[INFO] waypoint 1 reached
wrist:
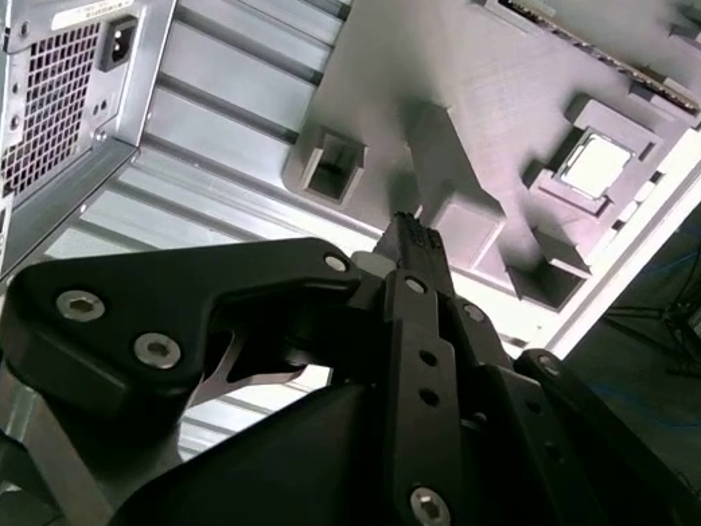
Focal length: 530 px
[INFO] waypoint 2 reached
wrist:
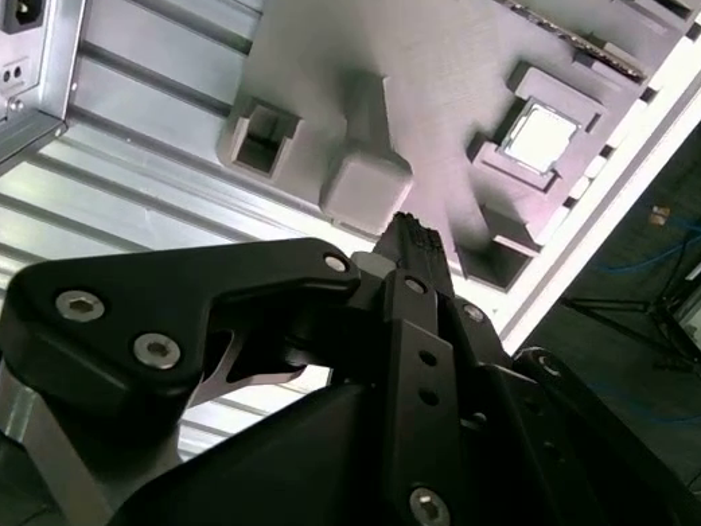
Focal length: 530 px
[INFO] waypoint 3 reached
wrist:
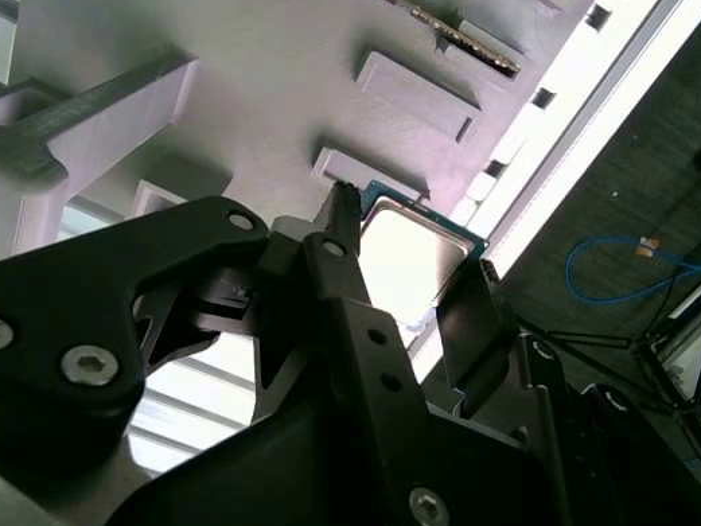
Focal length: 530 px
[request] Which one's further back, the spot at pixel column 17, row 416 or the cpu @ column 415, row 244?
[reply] the cpu @ column 415, row 244
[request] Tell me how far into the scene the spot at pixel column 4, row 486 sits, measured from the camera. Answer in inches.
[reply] 2.4 in
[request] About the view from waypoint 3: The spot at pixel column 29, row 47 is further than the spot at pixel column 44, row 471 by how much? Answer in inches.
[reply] 7.3 in
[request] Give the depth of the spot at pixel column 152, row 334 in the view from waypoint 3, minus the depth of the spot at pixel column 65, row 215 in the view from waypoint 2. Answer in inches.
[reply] -10.7 in
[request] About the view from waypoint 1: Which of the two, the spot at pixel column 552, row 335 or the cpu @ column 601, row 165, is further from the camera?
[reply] the spot at pixel column 552, row 335
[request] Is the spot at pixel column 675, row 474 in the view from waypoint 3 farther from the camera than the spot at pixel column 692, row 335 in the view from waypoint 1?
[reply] nope
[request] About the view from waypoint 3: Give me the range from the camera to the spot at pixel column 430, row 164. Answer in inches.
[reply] 10.4 in
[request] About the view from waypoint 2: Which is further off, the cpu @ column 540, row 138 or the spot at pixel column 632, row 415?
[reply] the spot at pixel column 632, row 415
